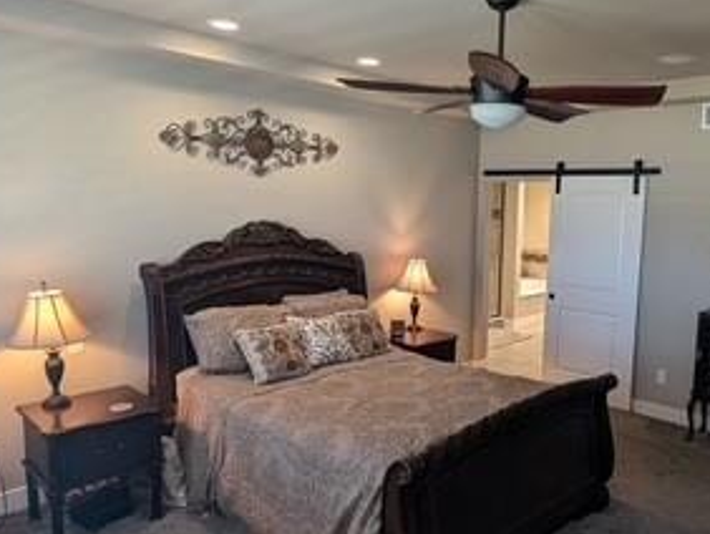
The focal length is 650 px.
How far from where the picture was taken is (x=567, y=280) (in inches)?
215

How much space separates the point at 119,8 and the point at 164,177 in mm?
987

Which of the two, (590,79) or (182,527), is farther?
(590,79)

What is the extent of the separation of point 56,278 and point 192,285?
0.73 m

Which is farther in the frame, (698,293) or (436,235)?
(436,235)

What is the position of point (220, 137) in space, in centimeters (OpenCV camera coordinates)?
(-81, -83, 434)

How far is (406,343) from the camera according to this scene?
502 centimetres

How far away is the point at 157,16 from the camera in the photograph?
3628 millimetres

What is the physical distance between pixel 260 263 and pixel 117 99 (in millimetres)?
1296

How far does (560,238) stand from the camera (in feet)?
18.0

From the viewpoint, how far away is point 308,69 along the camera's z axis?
444 cm

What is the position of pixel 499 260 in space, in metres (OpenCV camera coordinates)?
(2.01, -0.08, 8.49)

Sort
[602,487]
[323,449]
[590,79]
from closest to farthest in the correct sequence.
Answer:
1. [323,449]
2. [602,487]
3. [590,79]

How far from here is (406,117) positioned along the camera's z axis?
5.37 metres

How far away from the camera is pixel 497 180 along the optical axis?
5970 mm

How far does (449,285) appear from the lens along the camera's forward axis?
5.96 meters

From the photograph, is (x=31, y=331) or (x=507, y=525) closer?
(x=507, y=525)

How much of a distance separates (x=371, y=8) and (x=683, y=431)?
12.3 feet

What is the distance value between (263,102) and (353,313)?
5.08ft

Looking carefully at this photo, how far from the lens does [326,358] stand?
3.98m

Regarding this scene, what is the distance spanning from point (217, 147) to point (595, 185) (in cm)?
300

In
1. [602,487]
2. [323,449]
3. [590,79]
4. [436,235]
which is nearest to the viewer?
[323,449]

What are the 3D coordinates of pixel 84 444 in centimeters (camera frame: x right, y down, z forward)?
(-126, 86, 334)
